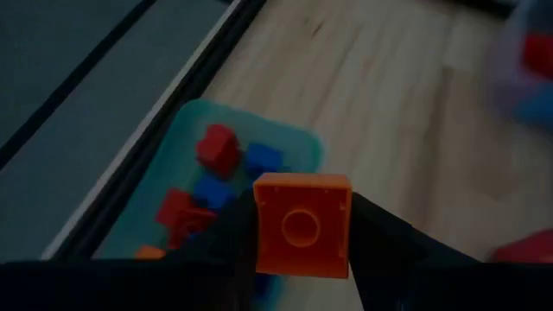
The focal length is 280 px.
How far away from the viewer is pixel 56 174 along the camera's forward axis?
3.821 feet

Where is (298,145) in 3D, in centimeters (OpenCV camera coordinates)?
(1.7, -1.1, 24.0)

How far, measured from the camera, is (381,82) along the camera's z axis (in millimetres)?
335

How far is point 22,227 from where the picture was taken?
1074 mm

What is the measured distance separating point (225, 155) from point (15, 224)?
51.59 inches

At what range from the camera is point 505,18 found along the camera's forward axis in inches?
14.93

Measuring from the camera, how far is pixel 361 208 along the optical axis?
0.290ft

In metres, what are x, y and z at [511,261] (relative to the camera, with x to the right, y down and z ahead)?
(0.191, 0.085, 0.227)

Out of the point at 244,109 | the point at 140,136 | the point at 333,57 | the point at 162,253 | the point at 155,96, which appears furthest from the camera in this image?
the point at 155,96

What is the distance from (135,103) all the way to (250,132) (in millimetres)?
1260

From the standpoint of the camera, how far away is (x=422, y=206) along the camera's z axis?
27.7 centimetres

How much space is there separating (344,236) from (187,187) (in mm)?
213

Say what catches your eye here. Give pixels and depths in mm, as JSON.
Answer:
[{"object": "teal tub", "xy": [186, 149], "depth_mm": 261}, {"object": "small square orange-red plastic brick", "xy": [303, 227], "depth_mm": 86}]

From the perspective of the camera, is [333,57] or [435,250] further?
[333,57]

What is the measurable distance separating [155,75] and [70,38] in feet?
1.79

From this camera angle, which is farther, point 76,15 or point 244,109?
point 76,15

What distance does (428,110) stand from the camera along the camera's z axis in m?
0.32

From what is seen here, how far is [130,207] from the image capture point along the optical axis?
0.785 feet
